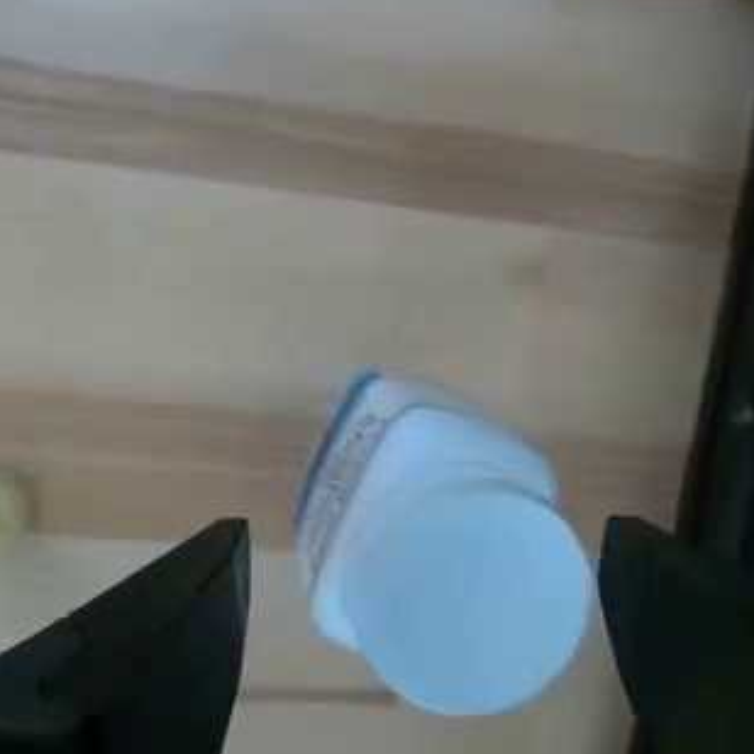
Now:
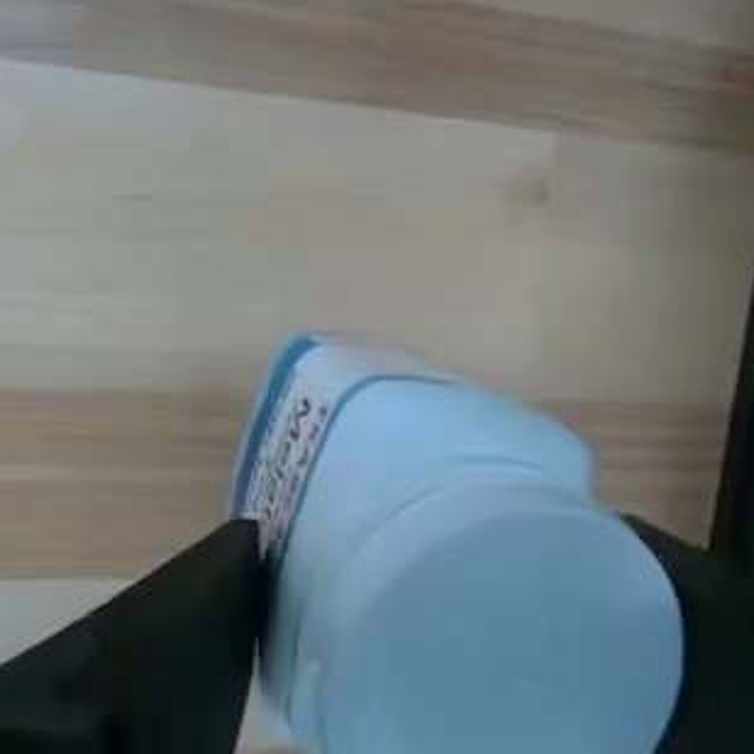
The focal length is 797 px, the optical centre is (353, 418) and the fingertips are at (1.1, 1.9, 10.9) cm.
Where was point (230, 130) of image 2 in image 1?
[305, 223]
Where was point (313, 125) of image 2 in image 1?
[364, 221]
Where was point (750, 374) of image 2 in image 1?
[704, 424]
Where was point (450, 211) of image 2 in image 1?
[464, 286]
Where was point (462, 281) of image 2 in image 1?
[472, 338]
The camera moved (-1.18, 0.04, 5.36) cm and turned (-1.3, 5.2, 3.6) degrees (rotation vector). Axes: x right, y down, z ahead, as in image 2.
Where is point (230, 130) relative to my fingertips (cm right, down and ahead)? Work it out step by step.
Same point in image 1: (305, 223)
Lens distortion: small
Without the rotation = (305, 223) rotated by (1.3, -5.2, -3.6) degrees = (218, 207)
Parallax in y = 207 − 130 = 77 px
Pixels from centre = 207 − 418 = -211 px
Depth = (focal length × move down − pixels from centre × move ahead) ÷ parallax = (797 × 0.04 − (-211) × 5.36) ÷ 77 = (31.88 − (-1130.96)) ÷ 77 = 1162.84 ÷ 77 = 15.1 cm
Right of the camera = (x − centre x) × depth ÷ focal length = (230 − 353) × 15.1 ÷ 797 = -2.3 cm
Down from the camera = (y − centre y) × depth ÷ focal length = (130 − 418) × 15.1 ÷ 797 = -5.5 cm
Offset = (right, down, depth) − fingertips = (-2.3, -5.5, 15.1) − (1.1, 1.9, 10.9) = (-3.4, -7.4, 4.2) cm
Is that point where the fingertips would close? no
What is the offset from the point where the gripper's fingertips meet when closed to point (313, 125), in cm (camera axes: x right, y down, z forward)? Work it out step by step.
Same point in image 1: (364, 221)
Lens distortion: small
Without the rotation = (364, 221) rotated by (1.3, -5.2, -3.6) degrees = (278, 203)
Parallax in y = 203 − 125 = 78 px
Pixels from centre = 203 − 418 = -215 px
Depth = (focal length × move down − pixels from centre × move ahead) ÷ parallax = (797 × 0.04 − (-215) × 5.36) ÷ 78 = (31.88 − (-1152.4)) ÷ 78 = 1184.28 ÷ 78 = 15.2 cm
Right of the camera = (x − centre x) × depth ÷ focal length = (313 − 353) × 15.2 ÷ 797 = -0.8 cm
Down from the camera = (y − centre y) × depth ÷ focal length = (125 − 418) × 15.2 ÷ 797 = -5.6 cm
Offset = (right, down, depth) − fingertips = (-0.8, -5.6, 15.2) − (1.1, 1.9, 10.9) = (-1.9, -7.5, 4.3) cm
Is that point where the fingertips would close? no
